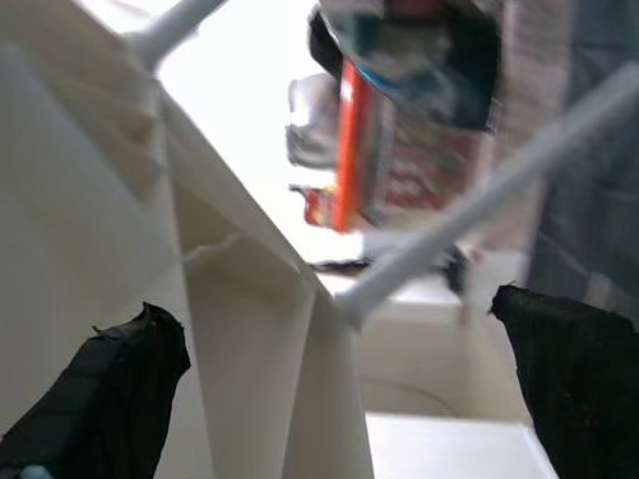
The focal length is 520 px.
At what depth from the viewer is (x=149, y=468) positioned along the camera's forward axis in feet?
0.281

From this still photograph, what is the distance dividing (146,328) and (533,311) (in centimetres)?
6.9

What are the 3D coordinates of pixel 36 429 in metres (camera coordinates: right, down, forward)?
(-0.035, 0.024, 0.063)

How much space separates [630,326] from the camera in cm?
7.8

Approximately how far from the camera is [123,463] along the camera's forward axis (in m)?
0.072

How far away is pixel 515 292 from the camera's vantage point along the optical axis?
4.18 inches

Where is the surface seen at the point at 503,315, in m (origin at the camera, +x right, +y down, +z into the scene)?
(0.039, 0.016, 0.109)

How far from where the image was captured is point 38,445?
6.0 cm

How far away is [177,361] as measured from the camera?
9.9 cm

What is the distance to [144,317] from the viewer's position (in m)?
0.093

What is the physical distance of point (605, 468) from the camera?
0.230 ft
